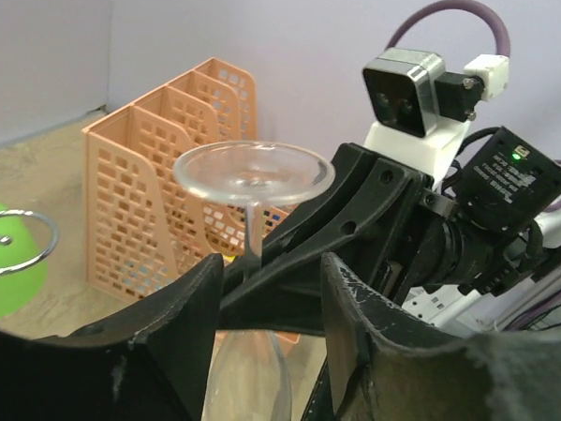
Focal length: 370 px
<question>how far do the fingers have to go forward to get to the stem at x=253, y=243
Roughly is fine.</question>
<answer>0.02 metres</answer>
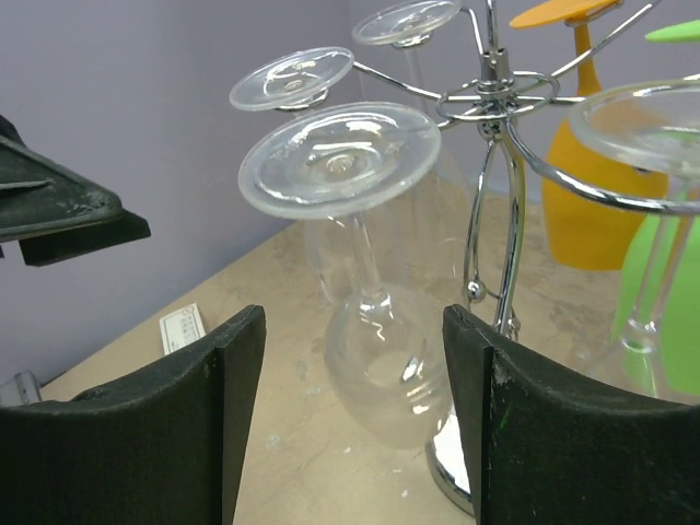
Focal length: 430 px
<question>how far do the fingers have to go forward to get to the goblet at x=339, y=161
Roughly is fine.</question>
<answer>0.04 metres</answer>
